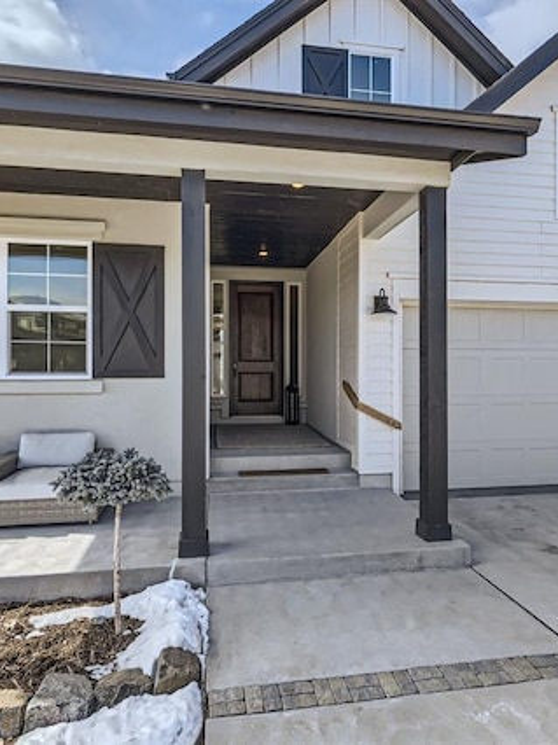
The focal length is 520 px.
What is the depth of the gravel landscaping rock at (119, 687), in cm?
238.2
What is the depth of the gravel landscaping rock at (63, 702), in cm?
226.0
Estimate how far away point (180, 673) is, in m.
2.459
